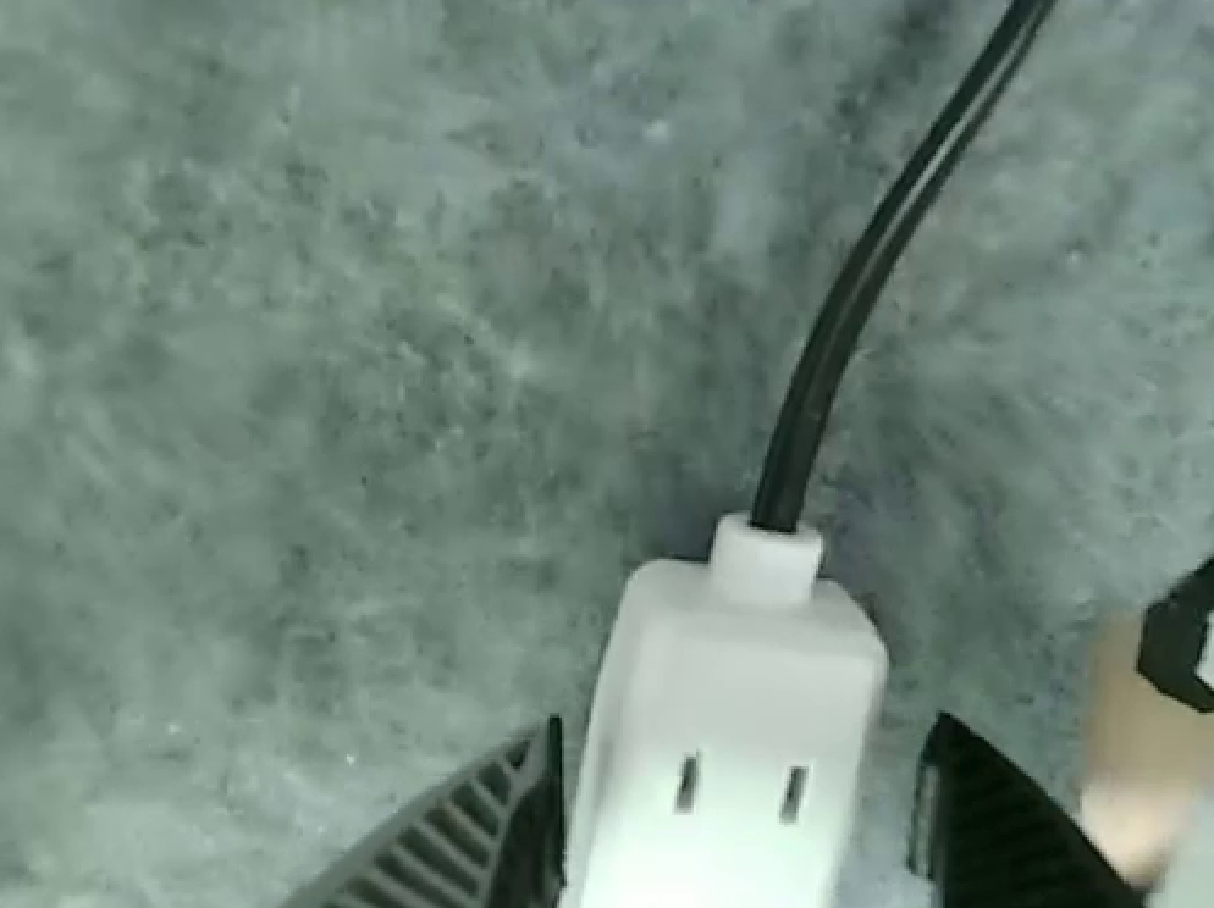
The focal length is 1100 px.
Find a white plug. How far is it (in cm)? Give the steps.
Position in the image: (741, 679)
Opposite edges: (586, 739), (859, 796)
Size in pixels = sqrt((859 - 586)^2 + (796 - 739)^2) = 279 px
Actual size ≈ 3.1 cm
Distance = focal length * actual size / size in pixels = 1100 * 3.1 / 279 = 12.2 cm
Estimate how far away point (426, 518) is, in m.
0.123
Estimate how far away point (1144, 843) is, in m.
0.157
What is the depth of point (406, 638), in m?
0.129
